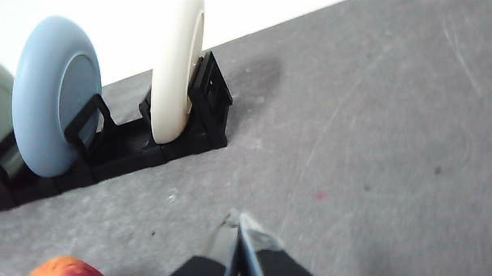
With sorted(objs, key=lambda o: o.x), would the apple appear after or before a detection at the image's centre column? before
Nudging the apple sideways with fingers on its left side in the camera's view: away from the gripper or toward the gripper? toward the gripper
